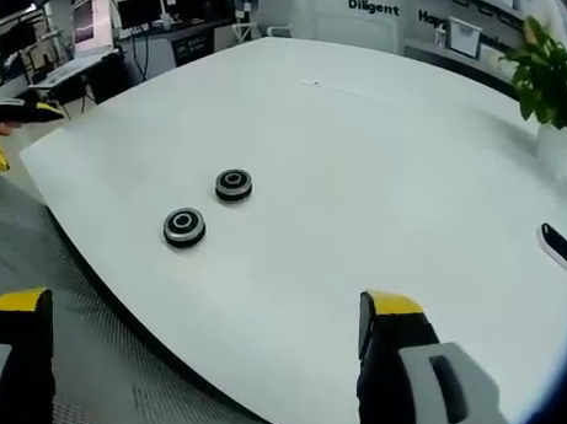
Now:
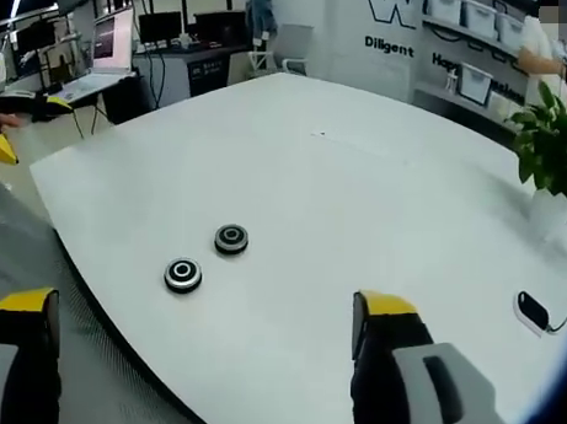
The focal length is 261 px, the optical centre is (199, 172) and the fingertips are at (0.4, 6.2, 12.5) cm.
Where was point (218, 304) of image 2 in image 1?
[223, 257]
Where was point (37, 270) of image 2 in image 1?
[30, 257]
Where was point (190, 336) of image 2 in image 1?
[197, 294]
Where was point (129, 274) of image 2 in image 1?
[126, 235]
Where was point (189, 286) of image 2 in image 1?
[191, 238]
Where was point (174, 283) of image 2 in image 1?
[174, 236]
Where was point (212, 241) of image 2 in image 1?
[212, 188]
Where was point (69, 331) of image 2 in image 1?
[64, 306]
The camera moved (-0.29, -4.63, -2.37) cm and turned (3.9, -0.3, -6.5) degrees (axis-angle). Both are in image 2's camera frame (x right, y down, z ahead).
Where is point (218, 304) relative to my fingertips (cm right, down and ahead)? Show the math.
In image 1: (223, 257)
Lens distortion: too large to triangulate
Estimated depth: about 26.0 cm
Right of the camera: about 2.1 cm
Down from the camera: about 14.4 cm
Offset = (right, down, depth) - fingertips = (2.1, 14.4, 26.0) - (0.4, 6.2, 12.5) = (1.7, 8.2, 13.5) cm
Between the fingers? no
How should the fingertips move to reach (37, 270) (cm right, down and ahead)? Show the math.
In image 1: (30, 257)
Lens distortion: too large to triangulate
Estimated depth: about 26.8 cm
Right of the camera: about -20.6 cm
Down from the camera: about 12.5 cm
Offset = (right, down, depth) - fingertips = (-20.6, 12.5, 26.8) - (0.4, 6.2, 12.5) = (-21.0, 6.3, 14.3) cm
Between the fingers? no
